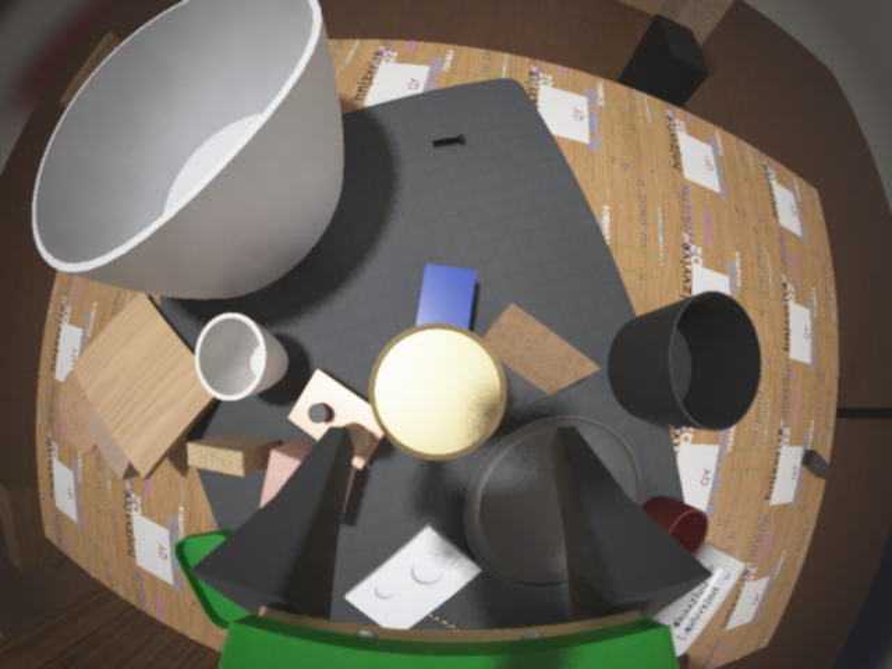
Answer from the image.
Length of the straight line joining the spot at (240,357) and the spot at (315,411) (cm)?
8.9

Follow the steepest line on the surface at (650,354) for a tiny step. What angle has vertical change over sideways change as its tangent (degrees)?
89

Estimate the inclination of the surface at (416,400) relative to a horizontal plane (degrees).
0

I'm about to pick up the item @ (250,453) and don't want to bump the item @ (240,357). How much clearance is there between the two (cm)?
3.5

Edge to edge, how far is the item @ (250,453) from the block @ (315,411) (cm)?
2.8

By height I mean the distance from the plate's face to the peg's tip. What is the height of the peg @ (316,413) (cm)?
1.5

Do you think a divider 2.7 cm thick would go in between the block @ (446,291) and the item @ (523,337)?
no

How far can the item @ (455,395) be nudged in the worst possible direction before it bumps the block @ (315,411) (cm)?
0.7

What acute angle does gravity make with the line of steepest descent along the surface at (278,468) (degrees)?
90

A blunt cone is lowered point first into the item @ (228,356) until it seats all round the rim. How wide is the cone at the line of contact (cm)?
5.4

